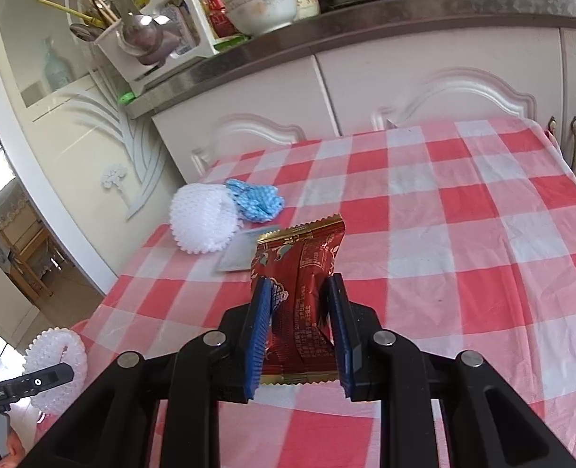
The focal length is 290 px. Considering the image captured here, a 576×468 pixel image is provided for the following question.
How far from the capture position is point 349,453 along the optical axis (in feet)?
0.445

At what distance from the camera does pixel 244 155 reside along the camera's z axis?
0.547 m

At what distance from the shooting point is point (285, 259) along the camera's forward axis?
0.128 m

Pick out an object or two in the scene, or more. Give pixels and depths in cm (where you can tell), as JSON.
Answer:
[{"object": "red snack wrapper", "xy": [299, 270], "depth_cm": 12.0}, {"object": "table run white cabinets", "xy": [445, 90], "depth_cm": 34.9}, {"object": "utensil rack", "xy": [148, 11], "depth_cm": 37.4}, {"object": "silver packet", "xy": [236, 256], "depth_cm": 31.1}, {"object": "blue foam net", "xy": [256, 196]}]

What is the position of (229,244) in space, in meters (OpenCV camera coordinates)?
(-0.067, 0.012, 0.329)

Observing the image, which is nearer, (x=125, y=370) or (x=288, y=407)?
(x=125, y=370)

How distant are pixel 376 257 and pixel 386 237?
0.026 metres

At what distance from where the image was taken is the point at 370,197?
1.019ft

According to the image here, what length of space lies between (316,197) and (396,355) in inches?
11.46

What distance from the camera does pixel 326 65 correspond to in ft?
1.278

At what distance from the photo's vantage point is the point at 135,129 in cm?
61.2

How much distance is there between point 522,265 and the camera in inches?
6.77

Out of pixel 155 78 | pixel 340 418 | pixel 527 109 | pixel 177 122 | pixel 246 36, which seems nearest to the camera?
pixel 340 418

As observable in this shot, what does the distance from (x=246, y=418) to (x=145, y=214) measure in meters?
0.619

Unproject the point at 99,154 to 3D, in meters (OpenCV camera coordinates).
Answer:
(-0.435, -0.172, 0.542)

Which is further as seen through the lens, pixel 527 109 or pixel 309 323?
pixel 527 109

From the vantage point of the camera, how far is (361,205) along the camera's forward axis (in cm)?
30.5

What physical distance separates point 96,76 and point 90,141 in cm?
16.0
